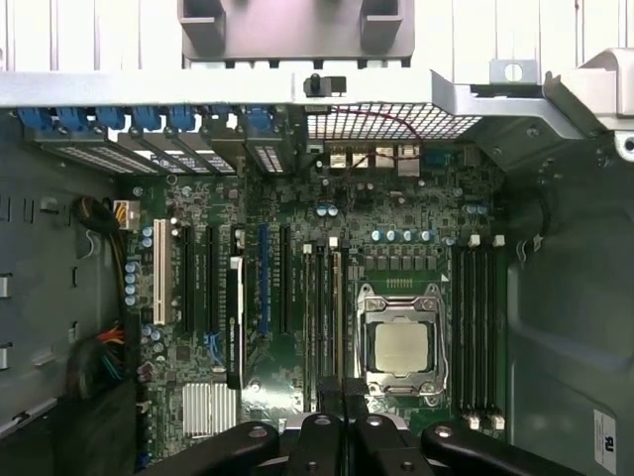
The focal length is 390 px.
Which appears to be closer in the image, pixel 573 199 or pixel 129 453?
pixel 573 199

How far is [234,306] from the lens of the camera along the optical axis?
0.856 ft

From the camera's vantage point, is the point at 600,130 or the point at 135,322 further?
the point at 135,322

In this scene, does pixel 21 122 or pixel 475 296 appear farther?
pixel 475 296

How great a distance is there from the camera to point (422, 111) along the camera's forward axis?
23.8cm

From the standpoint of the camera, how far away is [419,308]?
1.070 feet

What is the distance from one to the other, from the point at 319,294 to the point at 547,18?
0.32 meters

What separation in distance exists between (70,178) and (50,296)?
0.08 m

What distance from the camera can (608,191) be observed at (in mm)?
212

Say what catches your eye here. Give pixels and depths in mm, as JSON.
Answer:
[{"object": "motherboard", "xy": [416, 208], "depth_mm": 331}]

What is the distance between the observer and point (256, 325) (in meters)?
0.29

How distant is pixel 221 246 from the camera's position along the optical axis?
32.9 cm

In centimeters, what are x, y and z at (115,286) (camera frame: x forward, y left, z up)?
(32.6, 16.7, -3.5)

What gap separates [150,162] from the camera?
0.28m

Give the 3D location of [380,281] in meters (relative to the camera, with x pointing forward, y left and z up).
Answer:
(0.330, -0.055, -0.031)

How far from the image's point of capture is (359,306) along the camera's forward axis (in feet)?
1.08

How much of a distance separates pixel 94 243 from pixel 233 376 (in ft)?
0.47

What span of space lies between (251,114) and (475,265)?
224 millimetres
